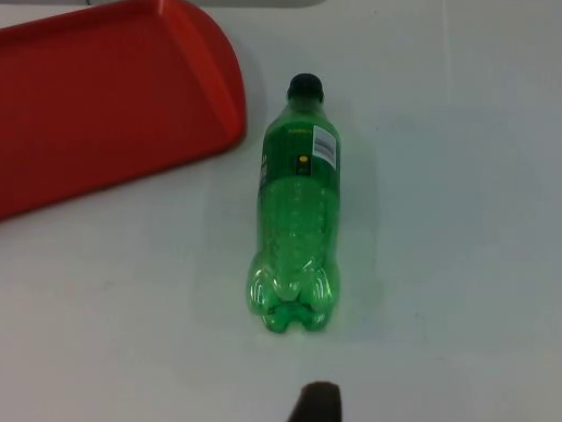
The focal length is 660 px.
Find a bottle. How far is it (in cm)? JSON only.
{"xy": [294, 271], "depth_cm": 42.6}
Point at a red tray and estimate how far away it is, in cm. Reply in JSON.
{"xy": [117, 91], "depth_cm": 62.0}
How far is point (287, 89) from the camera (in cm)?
62.8
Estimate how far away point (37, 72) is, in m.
0.641
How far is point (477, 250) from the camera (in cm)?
50.1
